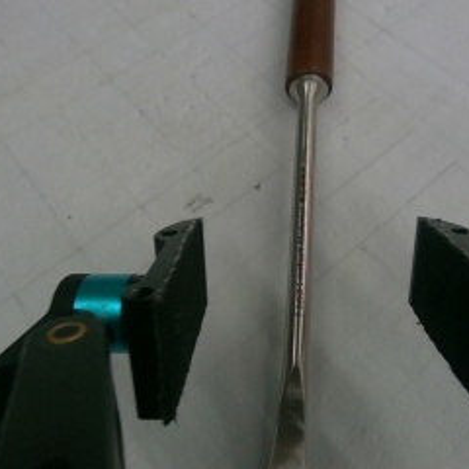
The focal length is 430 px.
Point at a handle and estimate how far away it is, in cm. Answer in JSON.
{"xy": [307, 63], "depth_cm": 15.3}
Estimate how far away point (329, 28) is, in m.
0.163
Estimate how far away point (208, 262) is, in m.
0.134
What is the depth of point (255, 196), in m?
0.144
